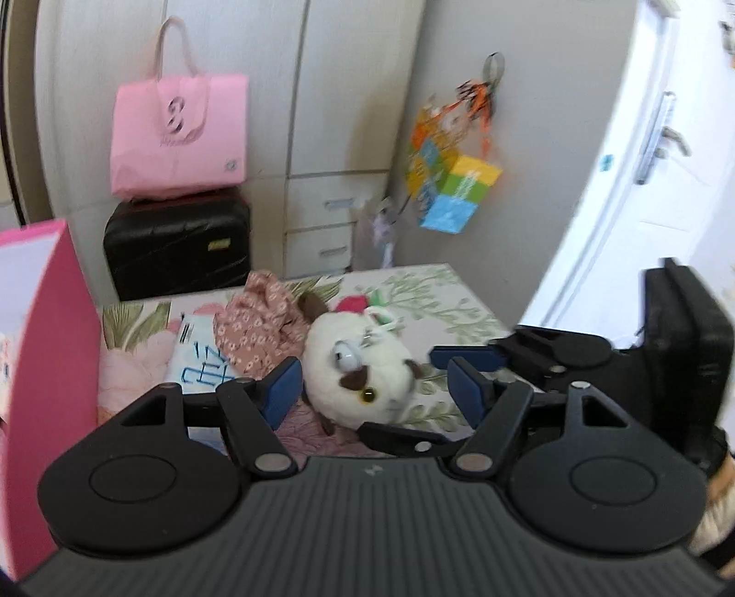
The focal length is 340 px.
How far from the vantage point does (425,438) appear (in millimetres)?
153

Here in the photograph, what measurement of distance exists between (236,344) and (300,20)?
0.83 metres

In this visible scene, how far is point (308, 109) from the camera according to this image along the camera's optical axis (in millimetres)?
835

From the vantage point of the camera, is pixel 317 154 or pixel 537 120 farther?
pixel 317 154

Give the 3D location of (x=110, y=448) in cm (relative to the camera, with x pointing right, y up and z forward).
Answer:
(-5.8, -3.7, 5.3)

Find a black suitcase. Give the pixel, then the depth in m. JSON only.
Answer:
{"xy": [177, 250], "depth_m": 0.654}

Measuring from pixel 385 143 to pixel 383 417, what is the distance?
0.98 meters

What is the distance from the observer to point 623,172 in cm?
50.5

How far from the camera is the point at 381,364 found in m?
0.21

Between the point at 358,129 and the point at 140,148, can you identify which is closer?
the point at 140,148

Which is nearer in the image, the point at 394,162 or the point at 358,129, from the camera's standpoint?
the point at 358,129

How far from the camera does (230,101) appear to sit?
634 mm

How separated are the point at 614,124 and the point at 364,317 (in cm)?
54.8

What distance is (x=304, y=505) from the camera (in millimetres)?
48

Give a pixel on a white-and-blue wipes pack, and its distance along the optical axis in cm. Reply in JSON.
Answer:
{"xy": [201, 367], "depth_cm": 22.4}

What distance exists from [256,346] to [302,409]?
6.2 cm

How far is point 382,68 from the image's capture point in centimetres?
85.0

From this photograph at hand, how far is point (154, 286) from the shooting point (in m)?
0.67

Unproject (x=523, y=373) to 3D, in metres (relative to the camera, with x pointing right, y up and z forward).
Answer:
(0.094, -0.056, 0.193)

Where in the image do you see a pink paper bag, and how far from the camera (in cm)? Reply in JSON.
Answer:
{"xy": [179, 137], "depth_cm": 60.7}
